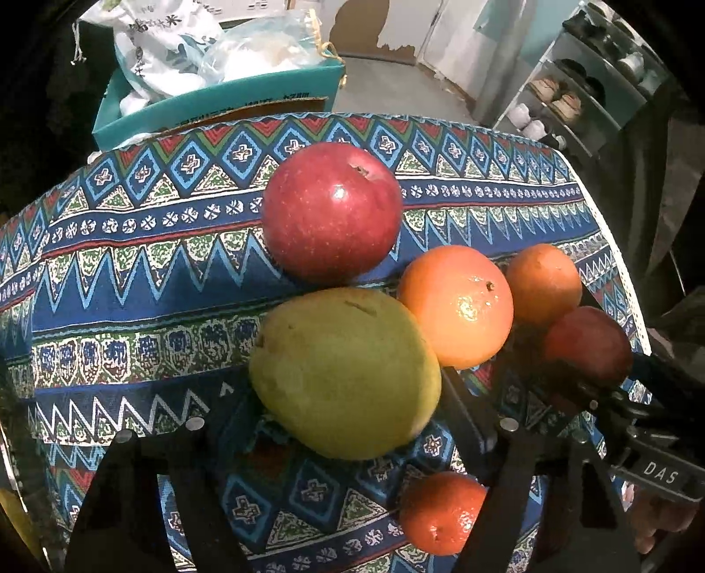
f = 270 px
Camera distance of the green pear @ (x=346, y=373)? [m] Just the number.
0.077
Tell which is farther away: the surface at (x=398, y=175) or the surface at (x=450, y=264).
surface at (x=398, y=175)
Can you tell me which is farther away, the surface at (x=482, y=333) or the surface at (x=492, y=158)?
surface at (x=492, y=158)
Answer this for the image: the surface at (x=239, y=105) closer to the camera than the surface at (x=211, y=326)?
No.
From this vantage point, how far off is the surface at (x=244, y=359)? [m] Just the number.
0.124
